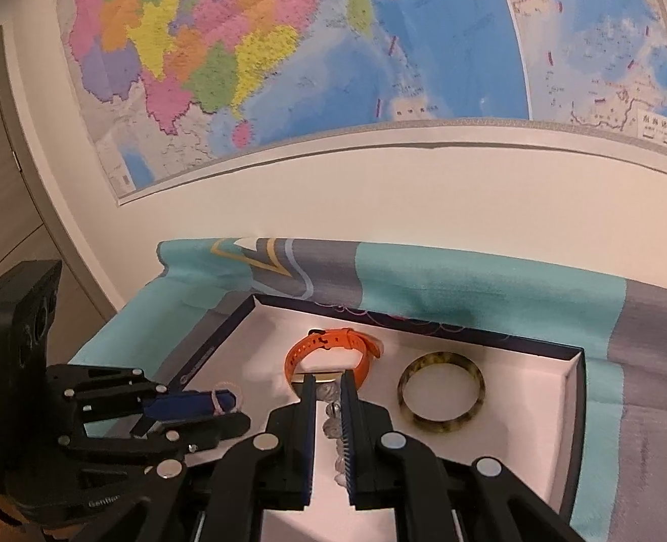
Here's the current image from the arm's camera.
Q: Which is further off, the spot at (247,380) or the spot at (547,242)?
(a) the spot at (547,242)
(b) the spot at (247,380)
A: (b)
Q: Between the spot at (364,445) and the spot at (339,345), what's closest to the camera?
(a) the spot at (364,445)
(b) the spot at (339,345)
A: (a)
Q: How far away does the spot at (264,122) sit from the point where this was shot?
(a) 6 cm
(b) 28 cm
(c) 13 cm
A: (b)
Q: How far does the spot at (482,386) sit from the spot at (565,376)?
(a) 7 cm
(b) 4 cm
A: (a)
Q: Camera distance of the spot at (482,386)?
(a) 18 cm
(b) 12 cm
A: (a)
